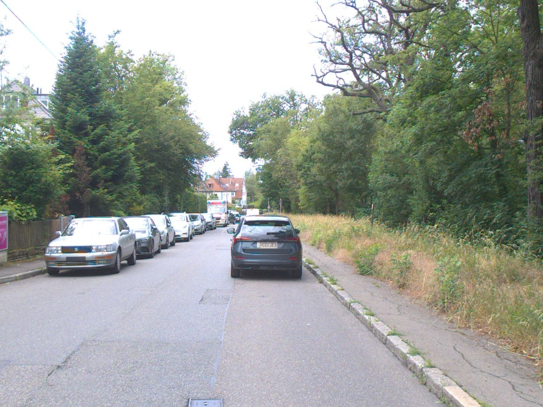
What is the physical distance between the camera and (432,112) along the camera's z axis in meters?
22.3

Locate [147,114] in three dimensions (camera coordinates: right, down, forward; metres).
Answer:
(-8.50, -5.85, 43.51)

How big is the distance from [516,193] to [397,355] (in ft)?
50.7

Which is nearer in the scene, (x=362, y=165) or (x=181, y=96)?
(x=362, y=165)

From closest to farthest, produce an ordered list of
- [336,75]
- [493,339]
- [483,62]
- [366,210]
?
[493,339]
[483,62]
[366,210]
[336,75]

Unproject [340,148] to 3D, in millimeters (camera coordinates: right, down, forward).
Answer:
(4676, -3494, 42845)

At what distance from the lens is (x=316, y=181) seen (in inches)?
2022

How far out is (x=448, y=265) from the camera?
1124cm

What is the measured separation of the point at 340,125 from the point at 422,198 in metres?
14.1

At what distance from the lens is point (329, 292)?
41.8 feet

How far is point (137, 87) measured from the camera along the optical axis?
1728 inches

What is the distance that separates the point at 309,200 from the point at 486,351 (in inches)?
2413

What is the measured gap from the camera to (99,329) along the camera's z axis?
825cm

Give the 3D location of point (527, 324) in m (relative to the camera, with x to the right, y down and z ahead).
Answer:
(2.79, 1.26, 6.95)

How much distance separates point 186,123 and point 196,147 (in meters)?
2.71

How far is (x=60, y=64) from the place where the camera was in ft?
100.0

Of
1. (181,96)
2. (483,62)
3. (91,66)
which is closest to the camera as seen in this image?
(483,62)

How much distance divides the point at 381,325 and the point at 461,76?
587 inches

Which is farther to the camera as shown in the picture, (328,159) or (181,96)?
(181,96)

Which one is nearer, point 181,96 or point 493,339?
point 493,339

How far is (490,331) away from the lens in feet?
25.6

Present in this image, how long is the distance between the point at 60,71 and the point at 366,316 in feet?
84.4

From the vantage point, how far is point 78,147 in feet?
95.7
